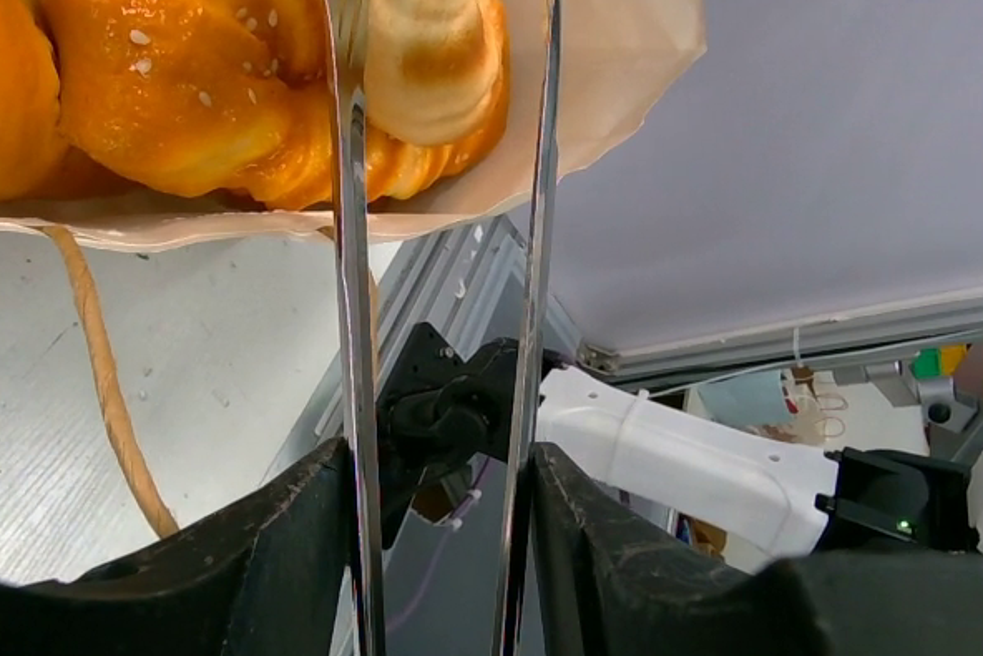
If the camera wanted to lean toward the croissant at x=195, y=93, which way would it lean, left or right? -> left
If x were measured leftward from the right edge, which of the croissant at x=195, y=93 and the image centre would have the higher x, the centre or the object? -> the object
